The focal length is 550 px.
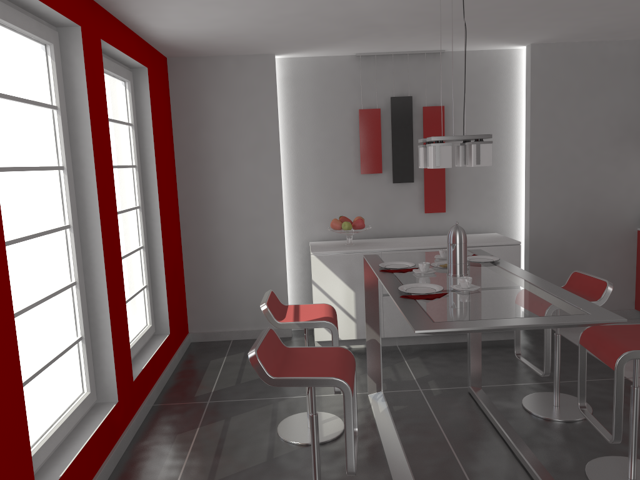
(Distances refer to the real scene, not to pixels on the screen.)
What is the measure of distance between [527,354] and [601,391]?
79 centimetres

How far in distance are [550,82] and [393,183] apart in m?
1.67

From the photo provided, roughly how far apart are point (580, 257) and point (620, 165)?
3.03ft

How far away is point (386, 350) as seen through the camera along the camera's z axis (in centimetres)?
478

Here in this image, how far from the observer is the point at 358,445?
10.5 feet

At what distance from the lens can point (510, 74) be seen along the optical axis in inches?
205

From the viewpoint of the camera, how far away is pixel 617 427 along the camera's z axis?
8.25 ft

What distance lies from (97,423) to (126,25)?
101 inches

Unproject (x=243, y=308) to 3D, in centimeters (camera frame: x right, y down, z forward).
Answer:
(-72, 64, 522)

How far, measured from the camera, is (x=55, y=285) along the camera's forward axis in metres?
2.77

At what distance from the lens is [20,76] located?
8.28 ft

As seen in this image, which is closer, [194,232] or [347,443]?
[347,443]

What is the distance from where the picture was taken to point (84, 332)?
3062 mm

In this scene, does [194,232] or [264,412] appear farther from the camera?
[194,232]

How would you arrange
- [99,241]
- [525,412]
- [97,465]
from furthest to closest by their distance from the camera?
[525,412] > [99,241] > [97,465]

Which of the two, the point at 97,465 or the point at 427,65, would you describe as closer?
the point at 97,465

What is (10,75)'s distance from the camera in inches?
95.9

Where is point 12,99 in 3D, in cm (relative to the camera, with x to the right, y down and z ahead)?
(-135, -62, 244)

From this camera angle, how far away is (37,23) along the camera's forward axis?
8.79ft

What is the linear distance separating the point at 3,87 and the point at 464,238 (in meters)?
2.27

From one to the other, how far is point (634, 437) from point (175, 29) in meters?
3.72

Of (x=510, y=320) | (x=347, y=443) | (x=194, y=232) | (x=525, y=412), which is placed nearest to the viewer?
(x=510, y=320)

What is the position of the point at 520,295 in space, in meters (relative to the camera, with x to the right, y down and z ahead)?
(0.90, 0.25, 2.48)
